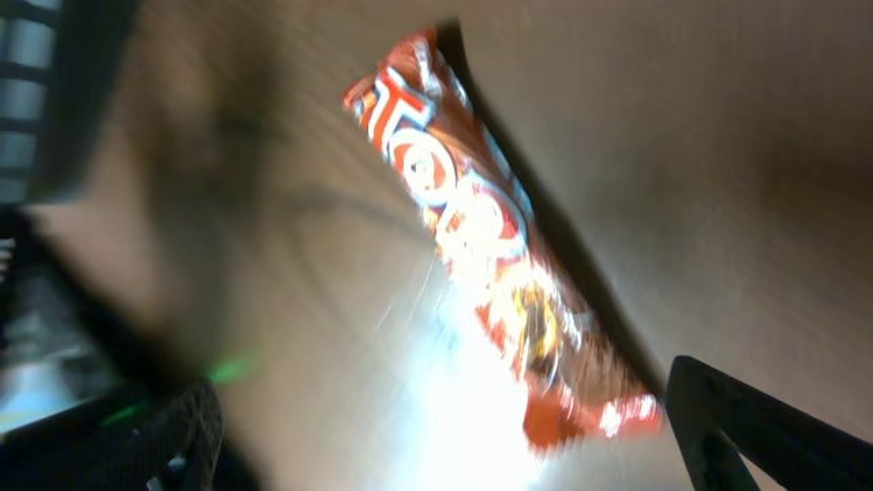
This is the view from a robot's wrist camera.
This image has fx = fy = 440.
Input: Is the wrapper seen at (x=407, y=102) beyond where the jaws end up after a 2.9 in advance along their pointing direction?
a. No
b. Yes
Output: b
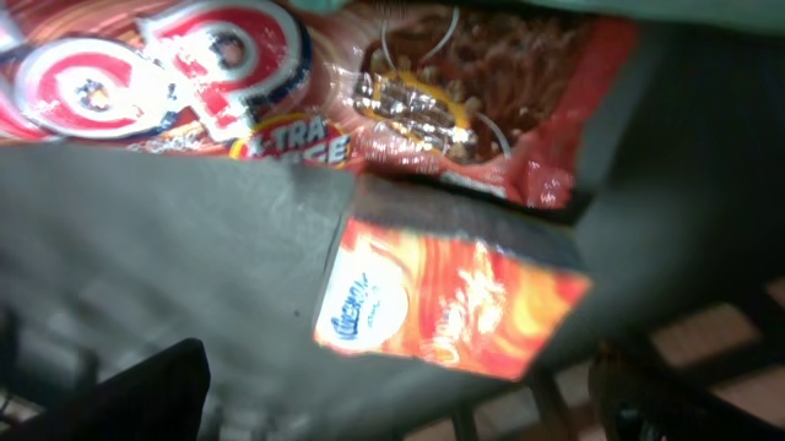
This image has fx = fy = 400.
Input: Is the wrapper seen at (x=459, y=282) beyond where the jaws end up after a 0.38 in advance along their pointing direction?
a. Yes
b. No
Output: a
